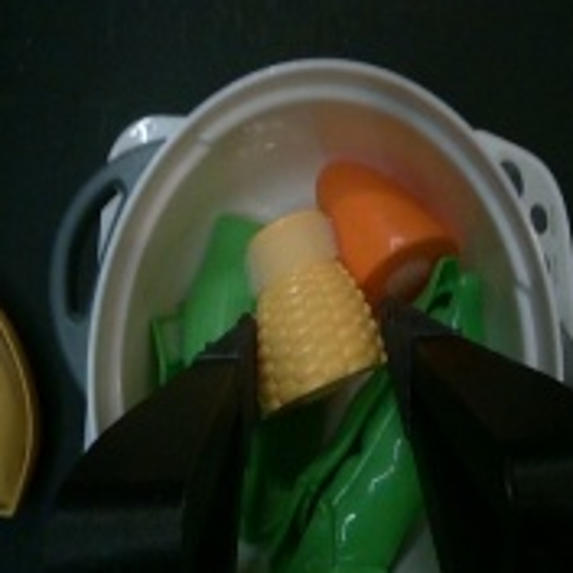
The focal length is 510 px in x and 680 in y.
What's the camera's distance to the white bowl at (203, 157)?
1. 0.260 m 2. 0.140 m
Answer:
2.
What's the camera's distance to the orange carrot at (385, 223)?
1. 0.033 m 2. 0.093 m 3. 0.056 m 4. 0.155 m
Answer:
4.
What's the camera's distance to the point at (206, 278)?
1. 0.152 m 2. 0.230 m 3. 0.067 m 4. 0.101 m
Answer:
1.
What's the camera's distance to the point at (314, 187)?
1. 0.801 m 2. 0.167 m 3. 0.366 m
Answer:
2.
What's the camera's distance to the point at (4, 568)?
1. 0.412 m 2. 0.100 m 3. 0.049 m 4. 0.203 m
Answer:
4.
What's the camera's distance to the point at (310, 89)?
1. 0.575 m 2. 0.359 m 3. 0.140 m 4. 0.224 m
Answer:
3.
